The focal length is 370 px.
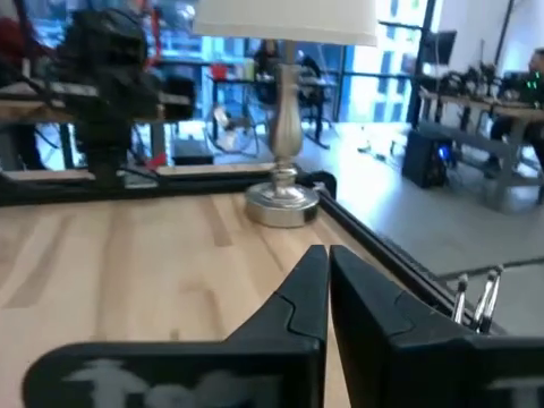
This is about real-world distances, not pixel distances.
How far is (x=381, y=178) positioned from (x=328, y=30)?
3.275 meters

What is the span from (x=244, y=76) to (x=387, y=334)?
170.71 inches

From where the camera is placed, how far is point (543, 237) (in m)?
2.492

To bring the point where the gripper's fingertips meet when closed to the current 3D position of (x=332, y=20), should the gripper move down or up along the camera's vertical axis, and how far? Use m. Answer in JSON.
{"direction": "up", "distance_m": 0.239}

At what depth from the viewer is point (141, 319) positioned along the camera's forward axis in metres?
0.382

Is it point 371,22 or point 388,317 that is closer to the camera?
point 388,317

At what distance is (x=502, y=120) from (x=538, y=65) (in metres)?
0.554

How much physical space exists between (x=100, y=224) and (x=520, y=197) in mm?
3711

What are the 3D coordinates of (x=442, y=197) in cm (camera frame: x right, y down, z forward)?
(151.6, -5.5, 315.6)

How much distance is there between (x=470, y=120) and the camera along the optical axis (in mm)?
3535

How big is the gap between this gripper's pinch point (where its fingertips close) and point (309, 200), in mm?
512

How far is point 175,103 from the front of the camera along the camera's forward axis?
53.7cm

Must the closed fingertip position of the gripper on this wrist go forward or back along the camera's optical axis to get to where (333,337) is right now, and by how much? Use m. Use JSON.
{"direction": "forward", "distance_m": 0.258}

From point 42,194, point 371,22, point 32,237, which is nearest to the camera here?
point 371,22

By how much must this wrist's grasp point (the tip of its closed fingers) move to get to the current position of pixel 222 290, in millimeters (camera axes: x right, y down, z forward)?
(-75, 82, 323)

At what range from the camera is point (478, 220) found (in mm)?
2719

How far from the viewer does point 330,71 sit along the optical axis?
505.8 cm

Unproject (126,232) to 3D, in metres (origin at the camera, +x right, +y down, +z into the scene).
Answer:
(-0.211, 0.042, 0.553)

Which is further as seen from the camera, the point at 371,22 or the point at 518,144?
the point at 518,144

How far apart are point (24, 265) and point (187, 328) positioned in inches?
9.32

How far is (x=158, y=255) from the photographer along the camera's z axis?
495 millimetres

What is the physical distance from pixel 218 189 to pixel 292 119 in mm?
223

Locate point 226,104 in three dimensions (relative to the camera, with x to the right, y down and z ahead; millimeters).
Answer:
(-516, -1135, 4252)

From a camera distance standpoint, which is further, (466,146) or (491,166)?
(466,146)

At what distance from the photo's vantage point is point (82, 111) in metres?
0.479

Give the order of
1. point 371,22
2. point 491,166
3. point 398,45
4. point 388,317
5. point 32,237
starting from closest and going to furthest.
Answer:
point 388,317, point 371,22, point 32,237, point 491,166, point 398,45

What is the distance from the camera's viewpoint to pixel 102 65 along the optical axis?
0.489 m
